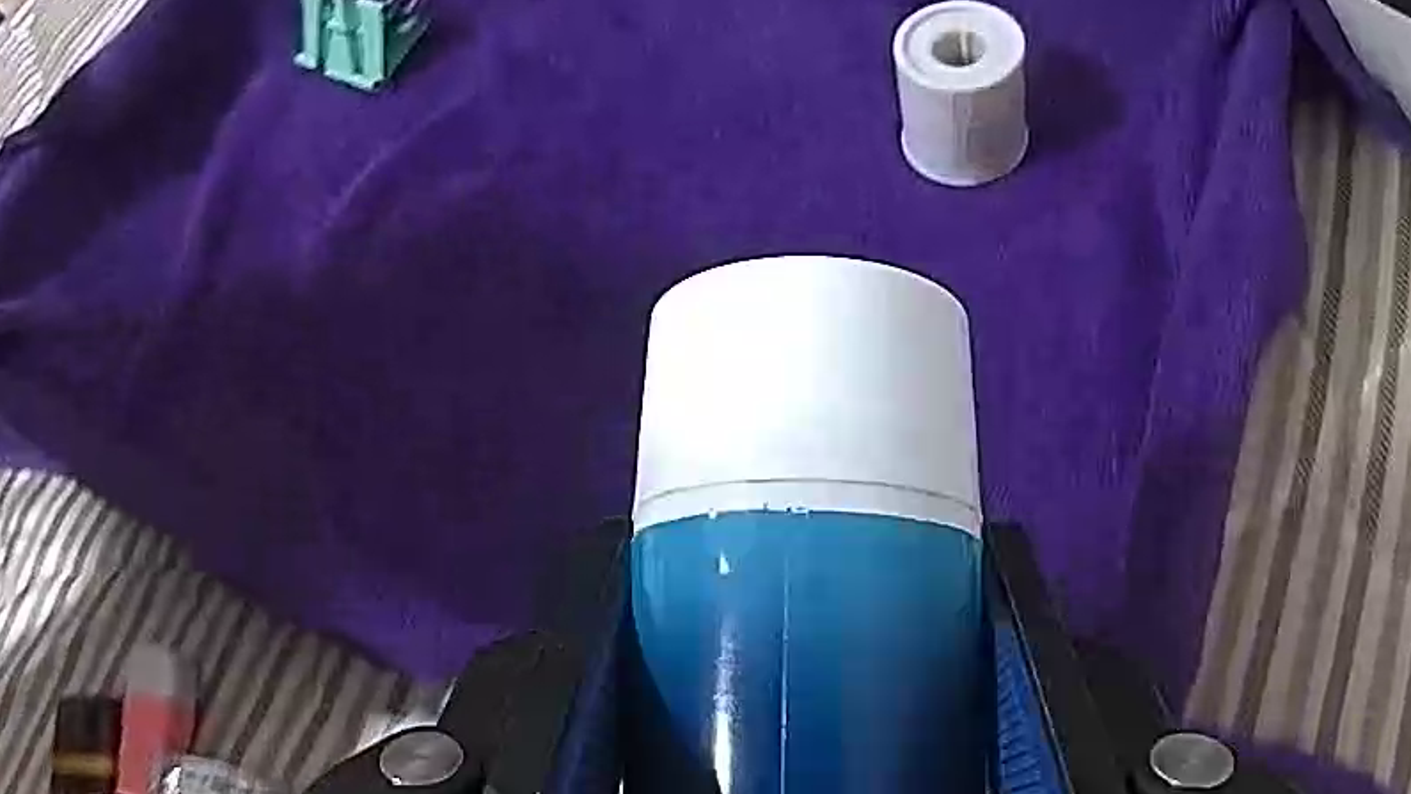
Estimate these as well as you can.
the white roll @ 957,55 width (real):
27 mm
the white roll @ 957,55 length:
41 mm
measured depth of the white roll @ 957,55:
238 mm
